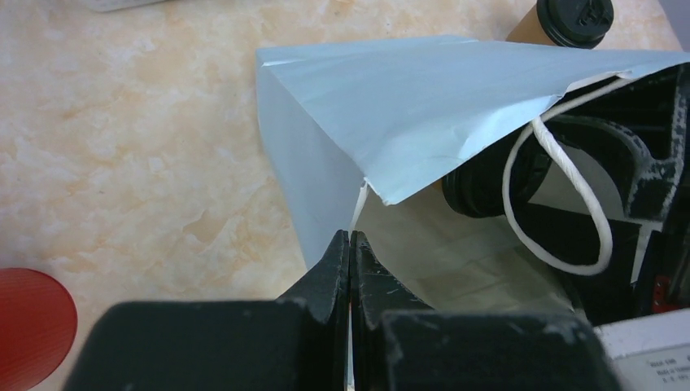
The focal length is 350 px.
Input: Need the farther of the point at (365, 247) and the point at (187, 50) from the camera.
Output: Comparing the point at (187, 50) and the point at (365, 247), the more distant object is the point at (187, 50).
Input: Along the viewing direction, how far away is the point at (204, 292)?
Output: Seen from the camera, the point at (204, 292) lies at a depth of 34.0 centimeters.
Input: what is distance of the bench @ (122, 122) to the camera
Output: The depth of the bench @ (122, 122) is 34.8 centimeters.
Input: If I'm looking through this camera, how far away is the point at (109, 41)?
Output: Measured from the camera, the point at (109, 41) is 35.7 centimeters away.
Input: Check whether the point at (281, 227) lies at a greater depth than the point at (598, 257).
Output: Yes.
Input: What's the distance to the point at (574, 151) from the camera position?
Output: In this image, the depth of the point at (574, 151) is roughly 16.9 centimeters.
